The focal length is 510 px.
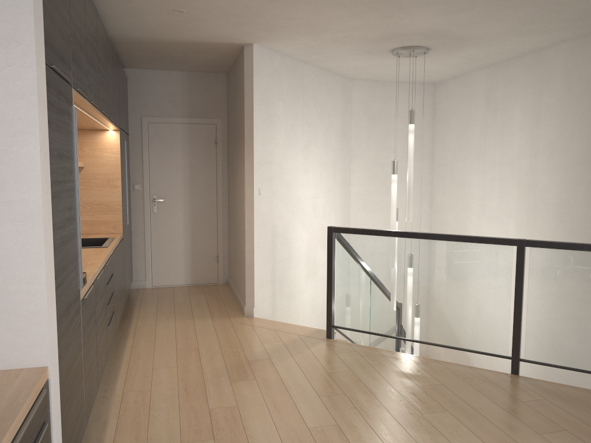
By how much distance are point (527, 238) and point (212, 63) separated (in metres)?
3.96

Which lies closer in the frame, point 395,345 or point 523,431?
point 523,431

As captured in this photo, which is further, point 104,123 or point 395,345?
point 395,345

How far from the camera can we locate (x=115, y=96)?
4711mm

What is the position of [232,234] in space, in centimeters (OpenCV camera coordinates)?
(-76, 16, 618)

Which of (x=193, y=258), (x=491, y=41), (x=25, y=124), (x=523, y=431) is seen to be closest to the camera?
(x=25, y=124)

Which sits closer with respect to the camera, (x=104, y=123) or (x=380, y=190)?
(x=104, y=123)

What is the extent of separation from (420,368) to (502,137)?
10.1 feet

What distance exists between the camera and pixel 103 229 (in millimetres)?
5113

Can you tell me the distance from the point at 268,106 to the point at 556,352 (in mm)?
3376

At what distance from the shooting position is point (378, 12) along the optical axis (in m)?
3.95

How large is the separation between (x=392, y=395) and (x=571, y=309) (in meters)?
1.39

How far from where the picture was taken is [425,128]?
23.5 ft

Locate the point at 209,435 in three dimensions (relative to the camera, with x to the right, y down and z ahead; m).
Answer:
(-0.49, 1.21, 2.89)

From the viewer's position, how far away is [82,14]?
114 inches

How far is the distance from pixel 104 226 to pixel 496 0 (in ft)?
13.1

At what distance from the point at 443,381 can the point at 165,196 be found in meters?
4.13

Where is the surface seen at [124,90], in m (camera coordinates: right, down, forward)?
(-1.93, -1.48, 5.78)

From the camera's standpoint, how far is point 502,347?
12.5ft

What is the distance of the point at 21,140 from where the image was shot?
1.84 metres

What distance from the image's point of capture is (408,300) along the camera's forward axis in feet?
13.6

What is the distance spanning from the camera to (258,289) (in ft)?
17.2

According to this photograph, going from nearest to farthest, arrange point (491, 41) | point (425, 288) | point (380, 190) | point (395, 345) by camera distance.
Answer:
point (425, 288), point (491, 41), point (395, 345), point (380, 190)
